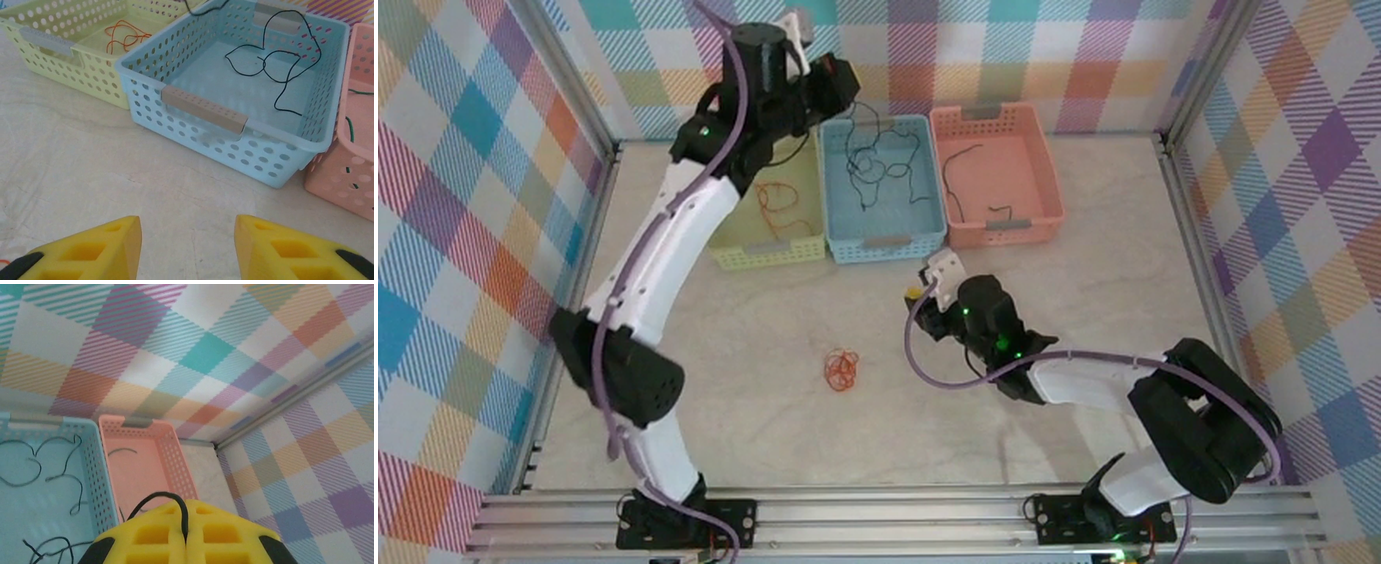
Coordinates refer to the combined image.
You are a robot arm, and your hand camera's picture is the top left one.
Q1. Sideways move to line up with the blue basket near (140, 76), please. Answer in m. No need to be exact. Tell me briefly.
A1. Roughly 0.04 meters left.

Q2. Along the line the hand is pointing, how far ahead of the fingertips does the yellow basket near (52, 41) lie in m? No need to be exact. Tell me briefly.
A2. The yellow basket near (52, 41) is 0.21 meters ahead.

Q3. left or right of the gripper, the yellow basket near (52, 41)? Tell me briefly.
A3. Looks like left.

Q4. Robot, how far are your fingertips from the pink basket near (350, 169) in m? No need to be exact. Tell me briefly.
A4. My estimate: 0.17 meters.

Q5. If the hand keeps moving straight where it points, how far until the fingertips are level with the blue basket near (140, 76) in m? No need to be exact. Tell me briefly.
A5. 0.15 meters along the approach axis.

